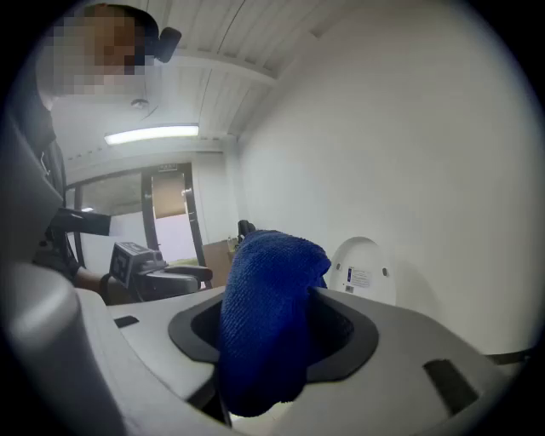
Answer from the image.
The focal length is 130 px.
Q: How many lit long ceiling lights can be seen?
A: There is one lit long light on the ceiling.
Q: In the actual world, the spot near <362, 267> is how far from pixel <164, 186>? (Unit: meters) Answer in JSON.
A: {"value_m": 2.92}
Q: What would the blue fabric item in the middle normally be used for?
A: Wiping and cleaning surfaces
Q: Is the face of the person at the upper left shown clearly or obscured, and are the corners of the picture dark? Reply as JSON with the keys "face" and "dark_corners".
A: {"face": "obscured", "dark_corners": true}
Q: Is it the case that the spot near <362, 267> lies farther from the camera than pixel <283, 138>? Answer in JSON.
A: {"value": false}
